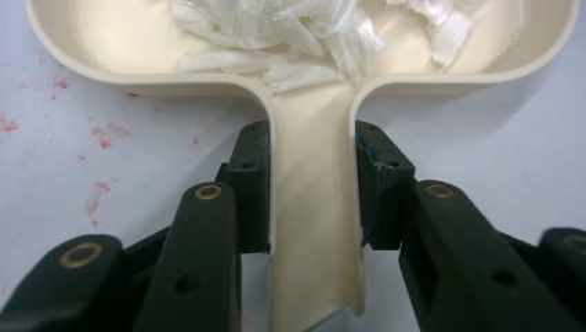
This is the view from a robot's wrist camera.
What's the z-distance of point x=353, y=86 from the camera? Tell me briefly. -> Around 10.0 cm.
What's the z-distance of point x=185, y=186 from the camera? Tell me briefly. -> The depth is 10.5 cm.
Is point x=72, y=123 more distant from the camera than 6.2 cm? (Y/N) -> Y
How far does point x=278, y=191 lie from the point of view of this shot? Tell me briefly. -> Roughly 9.5 cm.
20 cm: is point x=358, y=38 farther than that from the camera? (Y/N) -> N
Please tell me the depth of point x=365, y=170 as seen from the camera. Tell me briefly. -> I'd say 8.2 cm.
